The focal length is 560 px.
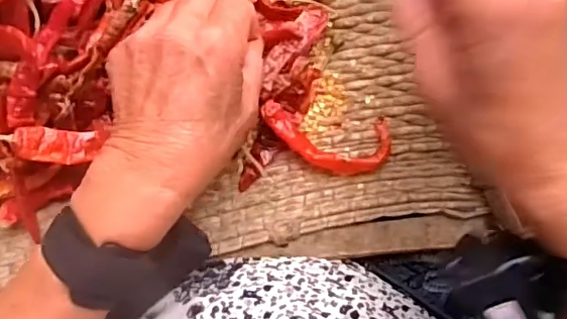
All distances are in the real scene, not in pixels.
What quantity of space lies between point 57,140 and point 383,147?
20.0cm

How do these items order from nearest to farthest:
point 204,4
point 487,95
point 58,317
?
1. point 487,95
2. point 58,317
3. point 204,4

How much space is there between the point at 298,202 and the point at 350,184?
37 millimetres

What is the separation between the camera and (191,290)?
1.117 ft

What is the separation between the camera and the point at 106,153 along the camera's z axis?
0.29 metres

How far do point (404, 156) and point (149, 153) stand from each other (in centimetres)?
16.8

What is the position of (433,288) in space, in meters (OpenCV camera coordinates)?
(0.101, 0.087, 0.380)

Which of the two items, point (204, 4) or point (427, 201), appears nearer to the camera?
point (204, 4)

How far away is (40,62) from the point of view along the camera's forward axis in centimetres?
30.7

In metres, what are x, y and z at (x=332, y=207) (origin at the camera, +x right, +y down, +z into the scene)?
(0.032, 0.032, 0.371)

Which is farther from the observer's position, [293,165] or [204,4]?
[293,165]

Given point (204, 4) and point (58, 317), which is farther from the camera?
point (204, 4)

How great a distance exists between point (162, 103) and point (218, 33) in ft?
0.15

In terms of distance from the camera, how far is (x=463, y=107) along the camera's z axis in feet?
0.80

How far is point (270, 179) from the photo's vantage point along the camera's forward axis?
0.37m

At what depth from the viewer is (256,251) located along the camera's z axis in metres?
0.38

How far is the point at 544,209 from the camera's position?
24.2cm

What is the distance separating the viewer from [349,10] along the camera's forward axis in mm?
361

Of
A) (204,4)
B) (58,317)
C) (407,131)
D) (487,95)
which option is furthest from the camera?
(407,131)

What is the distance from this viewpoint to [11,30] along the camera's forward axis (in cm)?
31.3

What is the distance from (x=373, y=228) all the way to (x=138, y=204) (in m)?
0.17

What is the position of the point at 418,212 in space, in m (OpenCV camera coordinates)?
(0.089, 0.035, 0.371)

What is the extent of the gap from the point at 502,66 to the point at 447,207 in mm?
155
